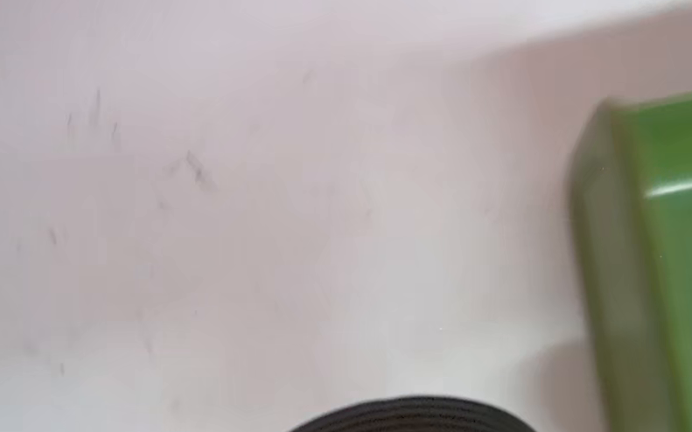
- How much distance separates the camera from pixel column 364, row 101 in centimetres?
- roughly 21.0 centimeters
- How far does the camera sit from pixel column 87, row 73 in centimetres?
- roughly 23.6 centimeters
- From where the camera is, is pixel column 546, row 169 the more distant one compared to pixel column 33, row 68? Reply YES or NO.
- NO
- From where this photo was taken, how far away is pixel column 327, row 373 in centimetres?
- roughly 19.8 centimeters
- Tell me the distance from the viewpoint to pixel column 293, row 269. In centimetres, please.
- roughly 20.6 centimeters
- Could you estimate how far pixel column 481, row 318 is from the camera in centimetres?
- roughly 18.9 centimeters
